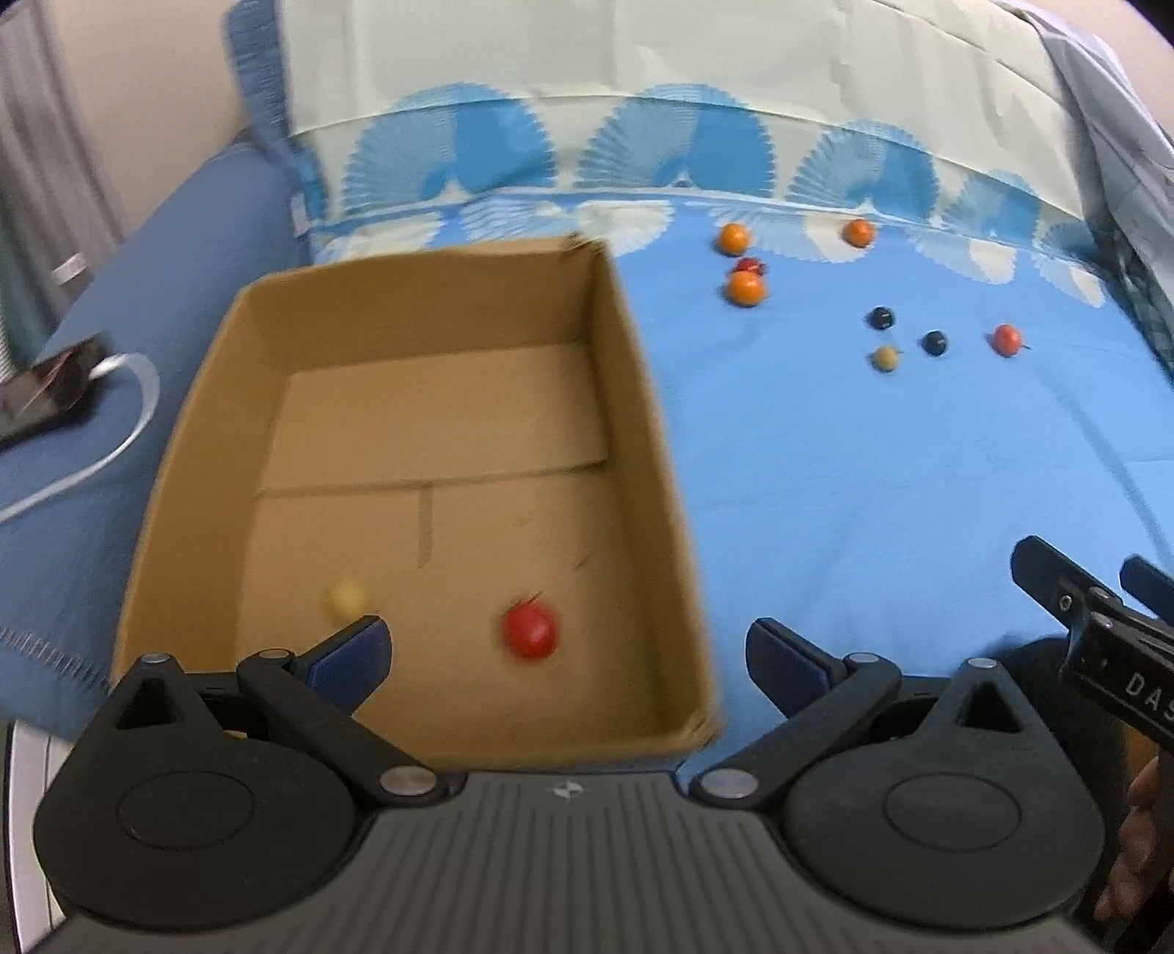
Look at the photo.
- In this photo, with respect to the yellow fruit at pixel (x=347, y=599), does the cardboard box at pixel (x=646, y=441) appear left or right?
- right
- If the yellow fruit at pixel (x=347, y=599) stays put, which way does the red tomato at pixel (x=530, y=633) go to reach it, right or left?
- left
- With the gripper fingers opening to 0.02 metres, is the red tomato at pixel (x=530, y=633) narrow enough to fit between them? (yes/no)
- no
- Which way does the red tomato at pixel (x=530, y=633) have to go in the picture to reach the cardboard box at pixel (x=646, y=441)? Up or down?
- up
